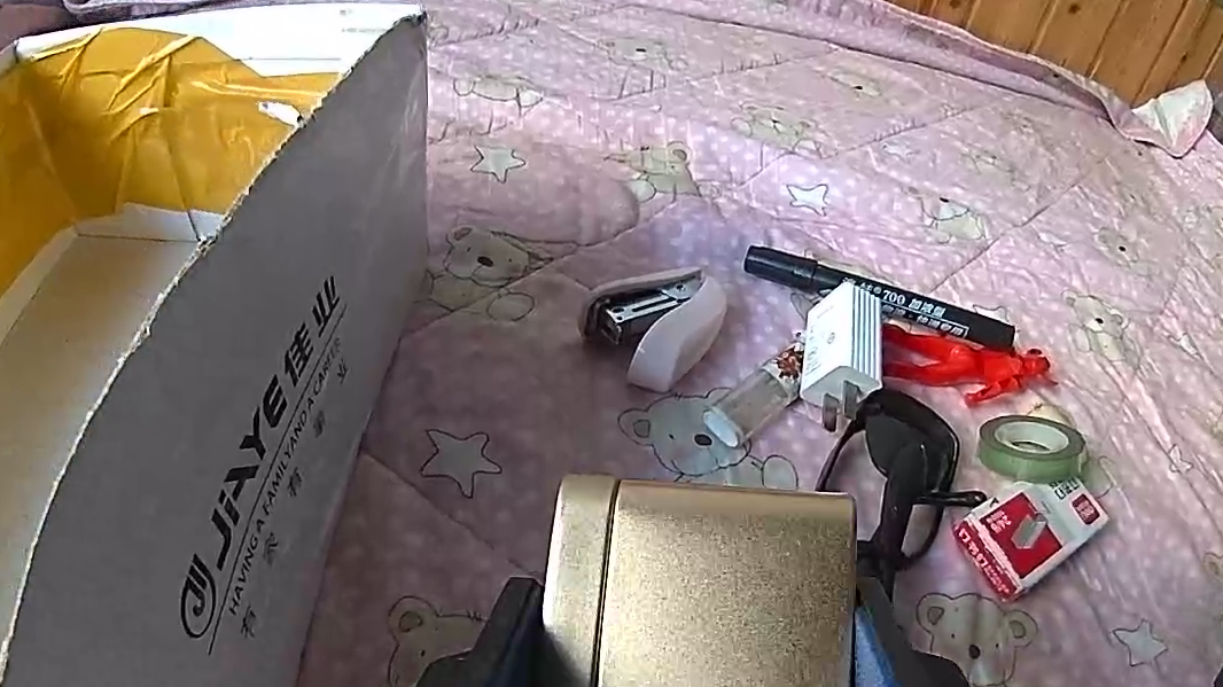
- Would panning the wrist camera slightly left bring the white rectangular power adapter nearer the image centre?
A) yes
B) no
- B) no
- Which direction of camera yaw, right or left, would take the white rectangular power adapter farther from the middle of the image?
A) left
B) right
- A) left
